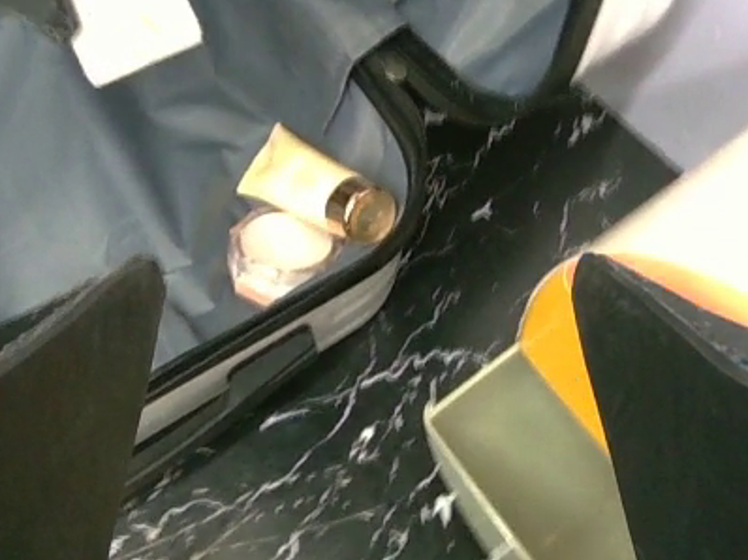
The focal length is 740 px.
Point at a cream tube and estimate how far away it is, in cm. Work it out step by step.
Location: (292, 175)
Edge pixels: (306, 220), (340, 166)
Size in pixels = √((340 − 306)² + (220 − 166)²) = 64 px
Real size ≈ 3.5 cm
Depth = focal length × real size / size in pixels = 740 × 3.5 / 64 = 40.5 cm
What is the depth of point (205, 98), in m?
0.52
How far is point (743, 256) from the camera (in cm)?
22.4
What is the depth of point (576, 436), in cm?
33.6
